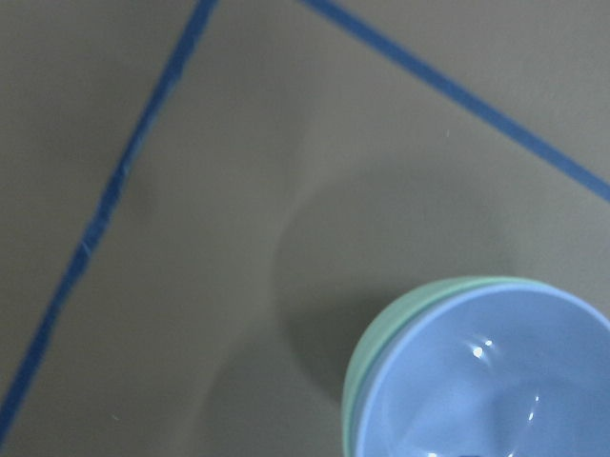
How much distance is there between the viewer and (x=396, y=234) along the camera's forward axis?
286mm

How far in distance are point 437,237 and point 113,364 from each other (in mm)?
214

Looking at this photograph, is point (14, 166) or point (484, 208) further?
point (484, 208)

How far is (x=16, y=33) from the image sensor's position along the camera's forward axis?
239 millimetres

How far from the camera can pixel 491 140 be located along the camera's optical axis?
28.8 centimetres

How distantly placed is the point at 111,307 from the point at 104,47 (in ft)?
0.485

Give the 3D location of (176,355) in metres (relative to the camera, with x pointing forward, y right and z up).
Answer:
(0.267, -0.077, -0.076)

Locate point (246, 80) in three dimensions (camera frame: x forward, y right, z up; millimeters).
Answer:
(259, -34, 88)

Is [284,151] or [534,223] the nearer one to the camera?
[284,151]

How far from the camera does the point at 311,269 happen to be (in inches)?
11.00

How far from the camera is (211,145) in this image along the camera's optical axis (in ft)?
0.855

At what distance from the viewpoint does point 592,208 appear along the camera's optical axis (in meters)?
0.304

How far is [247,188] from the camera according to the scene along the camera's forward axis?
0.267 metres

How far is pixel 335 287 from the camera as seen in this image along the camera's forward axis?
11.13 inches

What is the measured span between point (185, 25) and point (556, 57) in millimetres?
234

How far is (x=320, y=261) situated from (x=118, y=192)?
0.415 feet

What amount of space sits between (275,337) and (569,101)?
248mm

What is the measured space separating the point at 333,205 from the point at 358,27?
0.354ft

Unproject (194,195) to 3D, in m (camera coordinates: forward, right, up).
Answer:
(0.262, -0.065, 0.021)

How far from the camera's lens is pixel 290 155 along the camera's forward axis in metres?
0.269

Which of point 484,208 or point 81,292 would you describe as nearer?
point 81,292
